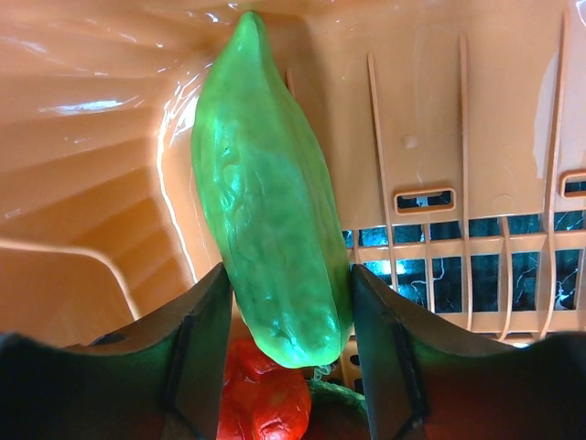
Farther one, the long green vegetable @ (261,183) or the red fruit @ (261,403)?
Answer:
The more distant is the red fruit.
